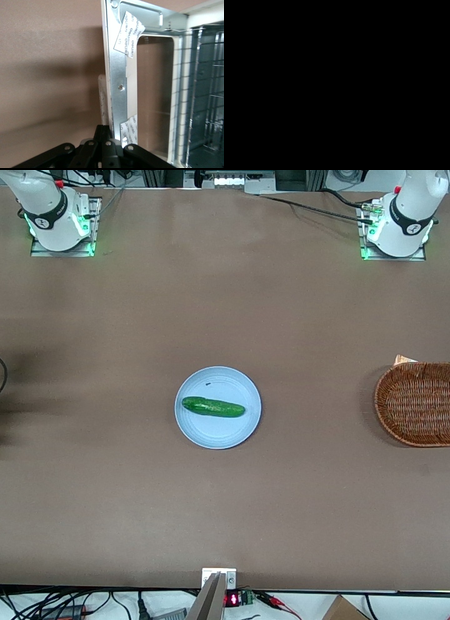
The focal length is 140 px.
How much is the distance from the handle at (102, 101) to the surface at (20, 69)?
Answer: In the real scene, the handle at (102, 101) and the surface at (20, 69) are separated by 5.0in, point to point.
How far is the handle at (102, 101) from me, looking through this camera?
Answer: The camera's distance to the handle at (102, 101) comes out to 6.0in.
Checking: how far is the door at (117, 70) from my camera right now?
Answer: The door at (117, 70) appears at a camera distance of 5.0in.
